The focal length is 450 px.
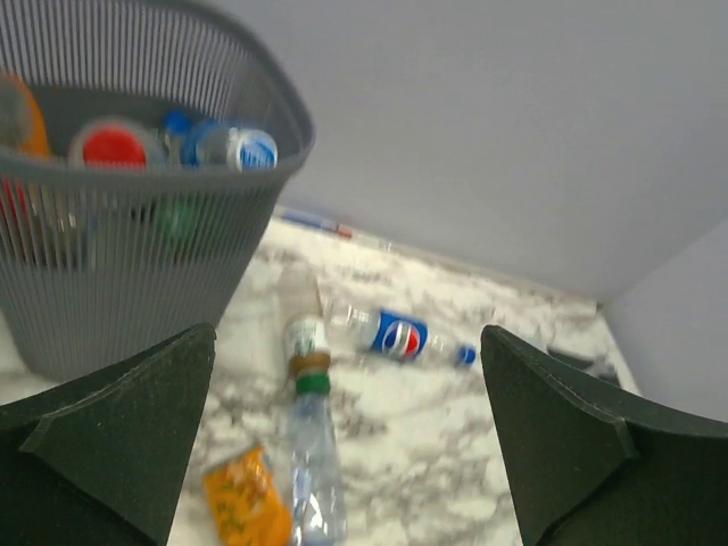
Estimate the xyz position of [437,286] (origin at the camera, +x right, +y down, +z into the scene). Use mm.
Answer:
(122, 13, 782)

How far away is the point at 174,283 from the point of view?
37.1cm

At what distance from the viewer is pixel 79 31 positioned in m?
0.38

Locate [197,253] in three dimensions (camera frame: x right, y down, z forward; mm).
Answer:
(-136, -20, 354)

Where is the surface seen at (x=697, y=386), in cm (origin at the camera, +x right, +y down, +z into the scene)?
(59.2, 19.3, 79.1)

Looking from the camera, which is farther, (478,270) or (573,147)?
(478,270)

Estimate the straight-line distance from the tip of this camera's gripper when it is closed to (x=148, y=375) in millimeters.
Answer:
64

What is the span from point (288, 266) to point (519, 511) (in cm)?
57.4

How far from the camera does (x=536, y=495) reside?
0.10 meters

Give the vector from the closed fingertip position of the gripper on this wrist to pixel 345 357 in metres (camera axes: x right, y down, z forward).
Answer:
(-0.024, 0.088, 0.452)

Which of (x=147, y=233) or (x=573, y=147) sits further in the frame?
(x=573, y=147)

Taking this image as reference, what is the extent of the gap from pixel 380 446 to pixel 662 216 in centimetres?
66.1

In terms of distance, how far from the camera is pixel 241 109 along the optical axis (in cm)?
41.4

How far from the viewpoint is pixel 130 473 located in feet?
0.32

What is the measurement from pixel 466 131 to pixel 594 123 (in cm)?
18.9

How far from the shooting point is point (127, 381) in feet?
0.31

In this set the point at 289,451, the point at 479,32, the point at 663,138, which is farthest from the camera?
the point at 663,138

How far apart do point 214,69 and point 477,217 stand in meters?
0.50

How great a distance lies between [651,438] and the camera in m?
0.06

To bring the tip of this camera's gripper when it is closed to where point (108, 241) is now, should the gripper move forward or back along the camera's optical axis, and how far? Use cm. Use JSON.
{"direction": "forward", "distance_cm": 14.1}

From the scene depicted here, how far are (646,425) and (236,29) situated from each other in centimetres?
45.6

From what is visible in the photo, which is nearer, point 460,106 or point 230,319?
point 230,319

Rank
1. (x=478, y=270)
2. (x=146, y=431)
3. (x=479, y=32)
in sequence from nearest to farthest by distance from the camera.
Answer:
(x=146, y=431) < (x=479, y=32) < (x=478, y=270)

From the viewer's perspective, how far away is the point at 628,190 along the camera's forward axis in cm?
75.1

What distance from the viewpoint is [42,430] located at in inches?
2.75

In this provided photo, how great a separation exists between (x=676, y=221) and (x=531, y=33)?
0.49m

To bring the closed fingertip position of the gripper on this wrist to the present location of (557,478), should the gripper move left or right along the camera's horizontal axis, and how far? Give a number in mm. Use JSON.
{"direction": "right", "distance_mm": 46}
